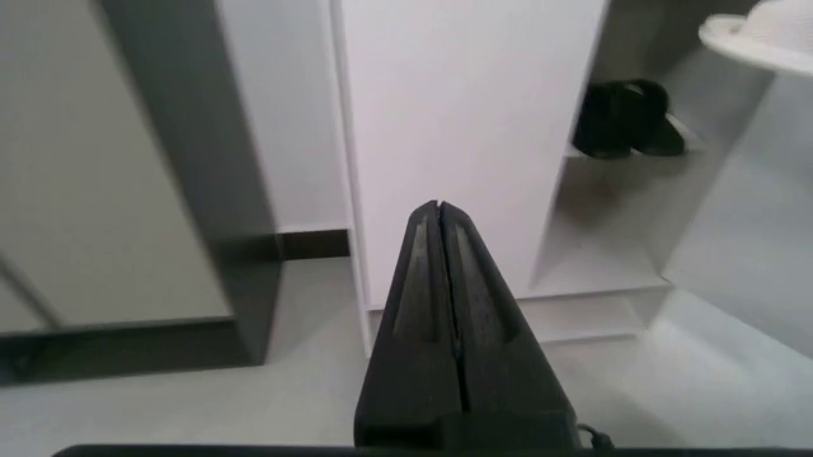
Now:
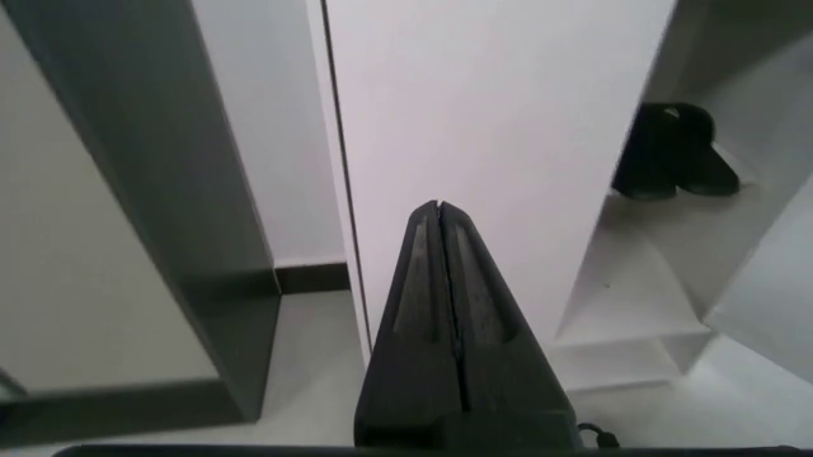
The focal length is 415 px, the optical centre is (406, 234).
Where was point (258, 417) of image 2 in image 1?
[264, 362]
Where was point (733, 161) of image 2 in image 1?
[683, 129]
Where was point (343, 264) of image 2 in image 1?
[344, 231]
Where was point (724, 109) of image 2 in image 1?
[678, 85]
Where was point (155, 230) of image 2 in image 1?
[185, 174]
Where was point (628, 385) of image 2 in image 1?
[597, 337]
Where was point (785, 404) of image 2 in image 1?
[737, 355]
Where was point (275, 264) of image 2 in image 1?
[279, 230]
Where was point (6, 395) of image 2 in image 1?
[43, 325]
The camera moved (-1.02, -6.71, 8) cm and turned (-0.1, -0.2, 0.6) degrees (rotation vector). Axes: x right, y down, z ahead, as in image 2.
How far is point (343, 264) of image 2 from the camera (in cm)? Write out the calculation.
Same point in image 1: (344, 231)
Lens distortion: small
Corrected for the turn = (344, 231) rotated by (0.1, 0.2, -0.6) degrees = (345, 231)
Shift in y = 231 - 264 = -33 px
Pixels from centre = 231 - 234 = -3 px
Depth = (focal length * move down - pixels from centre * move ahead) / shift = (415 * (-6.71) - (-3) * 8) / (-33) = (-2784.65 - (-24)) / (-33) = -2760.65 / (-33) = 83.7 cm
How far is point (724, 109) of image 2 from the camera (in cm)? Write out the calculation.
Same point in image 1: (678, 85)
Lens distortion: small
Corrected for the turn = (678, 85) rotated by (0.1, 0.2, -0.6) degrees = (679, 81)
Shift in x = 679 - 724 = -45 px
Pixels from centre = 679 - 406 = 273 px
Depth = (focal length * move right - pixels from centre * move ahead) / shift = (415 * (-1.02) - 273 * 8) / (-45) = (-423.3 - 2184) / (-45) = -2607.3 / (-45) = 57.9 cm
